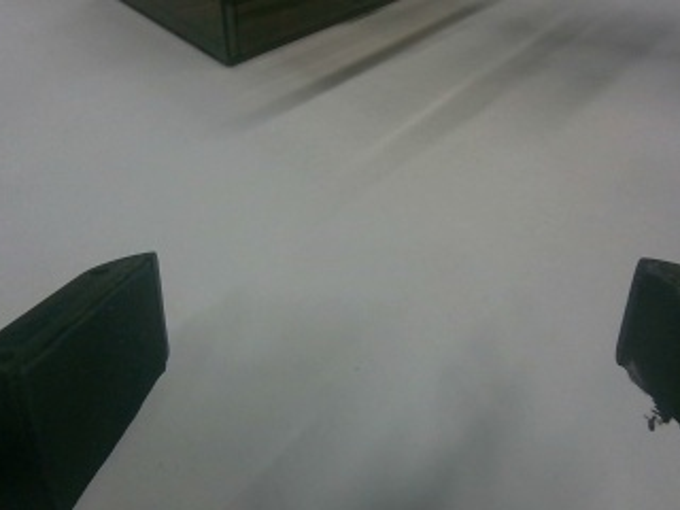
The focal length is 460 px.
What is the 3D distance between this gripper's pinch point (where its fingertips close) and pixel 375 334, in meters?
0.05

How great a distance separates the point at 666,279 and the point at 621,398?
0.325ft

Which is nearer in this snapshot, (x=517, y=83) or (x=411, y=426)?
(x=411, y=426)

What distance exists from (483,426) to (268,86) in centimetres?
20.1

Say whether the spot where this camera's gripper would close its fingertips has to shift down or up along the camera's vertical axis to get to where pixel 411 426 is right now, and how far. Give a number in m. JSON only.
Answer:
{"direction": "down", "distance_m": 0.044}

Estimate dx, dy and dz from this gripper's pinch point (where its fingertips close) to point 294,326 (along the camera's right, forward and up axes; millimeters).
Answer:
(-27, 45, -17)

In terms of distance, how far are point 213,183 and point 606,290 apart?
0.17 m

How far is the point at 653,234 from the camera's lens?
202 millimetres

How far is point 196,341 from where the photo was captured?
5.97 inches

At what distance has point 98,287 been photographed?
0.07 m

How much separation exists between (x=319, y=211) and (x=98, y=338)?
13.3 centimetres

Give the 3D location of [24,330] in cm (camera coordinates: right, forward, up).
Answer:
(-4.1, 6.1, -1.0)

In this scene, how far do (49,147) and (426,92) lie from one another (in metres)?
0.19

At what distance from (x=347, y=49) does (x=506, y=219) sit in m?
0.16

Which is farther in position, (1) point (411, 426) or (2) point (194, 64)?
(2) point (194, 64)

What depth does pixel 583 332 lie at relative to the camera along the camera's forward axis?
16.7cm

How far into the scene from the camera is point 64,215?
18.1 cm

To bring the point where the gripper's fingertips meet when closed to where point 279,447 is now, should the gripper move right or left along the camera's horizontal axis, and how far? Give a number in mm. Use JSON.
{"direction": "left", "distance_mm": 29}

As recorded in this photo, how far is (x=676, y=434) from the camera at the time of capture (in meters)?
0.14

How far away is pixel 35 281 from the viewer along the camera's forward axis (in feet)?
0.53

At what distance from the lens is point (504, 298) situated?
173 millimetres

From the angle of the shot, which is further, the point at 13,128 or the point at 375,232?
the point at 13,128

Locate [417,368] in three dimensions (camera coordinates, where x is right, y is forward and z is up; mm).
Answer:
(26, 152, -37)

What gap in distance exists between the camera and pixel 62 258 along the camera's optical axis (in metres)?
0.17

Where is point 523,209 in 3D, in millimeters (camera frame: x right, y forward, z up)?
(83, 206, 21)

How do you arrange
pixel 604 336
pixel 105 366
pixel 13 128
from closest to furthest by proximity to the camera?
pixel 105 366 < pixel 604 336 < pixel 13 128

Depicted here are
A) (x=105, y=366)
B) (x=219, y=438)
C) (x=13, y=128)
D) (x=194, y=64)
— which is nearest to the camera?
(x=105, y=366)
